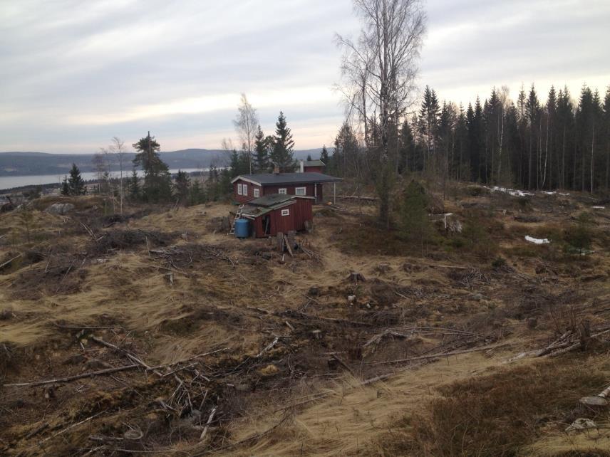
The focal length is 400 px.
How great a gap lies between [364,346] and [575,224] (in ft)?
60.5

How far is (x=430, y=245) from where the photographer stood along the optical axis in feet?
56.9

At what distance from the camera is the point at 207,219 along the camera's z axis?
75.7 ft

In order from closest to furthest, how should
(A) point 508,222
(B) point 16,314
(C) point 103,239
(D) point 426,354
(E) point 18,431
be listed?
(E) point 18,431 < (D) point 426,354 < (B) point 16,314 < (C) point 103,239 < (A) point 508,222

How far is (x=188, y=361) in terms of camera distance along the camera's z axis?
7.45 m

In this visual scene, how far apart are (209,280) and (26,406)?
20.8 feet

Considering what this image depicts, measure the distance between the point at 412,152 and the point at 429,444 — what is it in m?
49.5

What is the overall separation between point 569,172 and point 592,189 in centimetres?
561

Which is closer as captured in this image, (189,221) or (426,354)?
(426,354)

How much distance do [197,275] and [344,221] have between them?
10.3 meters

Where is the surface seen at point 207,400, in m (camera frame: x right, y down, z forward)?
(-1.58, 2.80, 6.44)

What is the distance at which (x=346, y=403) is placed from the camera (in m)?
5.71

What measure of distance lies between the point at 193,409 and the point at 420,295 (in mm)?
7516

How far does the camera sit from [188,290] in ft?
35.7

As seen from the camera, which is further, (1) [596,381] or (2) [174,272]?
(2) [174,272]

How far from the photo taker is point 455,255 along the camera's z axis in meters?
16.0

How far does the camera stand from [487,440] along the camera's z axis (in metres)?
3.97

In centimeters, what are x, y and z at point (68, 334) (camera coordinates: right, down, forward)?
(-500, 224, 837)

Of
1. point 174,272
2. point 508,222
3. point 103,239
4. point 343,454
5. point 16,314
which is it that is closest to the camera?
point 343,454

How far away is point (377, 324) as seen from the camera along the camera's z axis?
9.65 m

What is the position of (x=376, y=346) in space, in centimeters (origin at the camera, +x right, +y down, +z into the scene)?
(150, 248, 830)

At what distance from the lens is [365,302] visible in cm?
1110

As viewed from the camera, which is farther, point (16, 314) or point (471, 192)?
point (471, 192)
